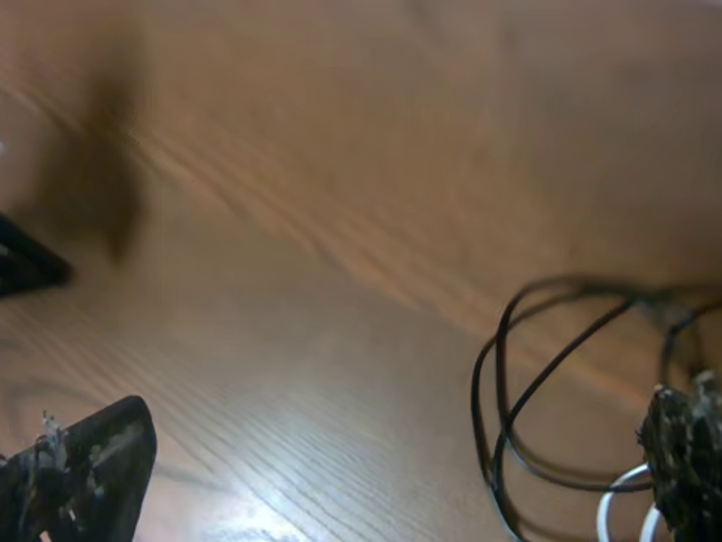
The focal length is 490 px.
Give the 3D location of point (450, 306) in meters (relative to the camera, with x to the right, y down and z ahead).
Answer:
(0.067, 0.026, 0.362)

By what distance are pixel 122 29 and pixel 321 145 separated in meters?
0.251

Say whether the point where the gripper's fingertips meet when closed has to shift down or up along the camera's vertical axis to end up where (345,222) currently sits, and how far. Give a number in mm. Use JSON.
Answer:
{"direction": "up", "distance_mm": 74}

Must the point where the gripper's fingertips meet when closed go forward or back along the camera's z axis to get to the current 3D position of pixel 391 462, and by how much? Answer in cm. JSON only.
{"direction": "forward", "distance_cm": 24.9}

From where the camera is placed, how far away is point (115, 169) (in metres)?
0.450

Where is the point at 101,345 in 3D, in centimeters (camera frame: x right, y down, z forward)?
(-21.2, 6.1, 41.0)

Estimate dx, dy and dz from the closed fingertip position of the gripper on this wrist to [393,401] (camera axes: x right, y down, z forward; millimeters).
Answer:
(19, 60, 259)

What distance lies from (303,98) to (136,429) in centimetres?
38.6

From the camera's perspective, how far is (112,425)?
0.272 feet

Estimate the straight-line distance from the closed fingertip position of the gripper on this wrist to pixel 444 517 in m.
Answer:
0.274

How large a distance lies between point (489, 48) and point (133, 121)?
0.327m

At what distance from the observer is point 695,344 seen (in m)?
0.322

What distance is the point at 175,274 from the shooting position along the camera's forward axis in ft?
1.352

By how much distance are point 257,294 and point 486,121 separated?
0.759ft

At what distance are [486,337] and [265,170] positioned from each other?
22.9cm

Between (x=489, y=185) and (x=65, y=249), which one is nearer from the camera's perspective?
(x=489, y=185)

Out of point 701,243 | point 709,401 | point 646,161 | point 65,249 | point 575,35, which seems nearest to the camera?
point 709,401

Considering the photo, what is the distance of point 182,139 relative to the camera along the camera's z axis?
44.4 cm

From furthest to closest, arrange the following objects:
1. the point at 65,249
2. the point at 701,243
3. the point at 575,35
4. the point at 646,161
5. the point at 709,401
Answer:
the point at 65,249 > the point at 575,35 > the point at 646,161 > the point at 701,243 > the point at 709,401

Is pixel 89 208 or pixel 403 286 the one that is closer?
pixel 403 286

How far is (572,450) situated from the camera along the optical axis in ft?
1.057

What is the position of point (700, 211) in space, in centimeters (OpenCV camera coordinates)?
(24.9, -4.4, 34.2)

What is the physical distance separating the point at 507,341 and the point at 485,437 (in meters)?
0.069

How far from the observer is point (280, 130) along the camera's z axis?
1.400 feet

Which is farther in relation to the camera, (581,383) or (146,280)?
(146,280)

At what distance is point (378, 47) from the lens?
0.428 metres

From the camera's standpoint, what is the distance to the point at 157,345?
40.0 centimetres
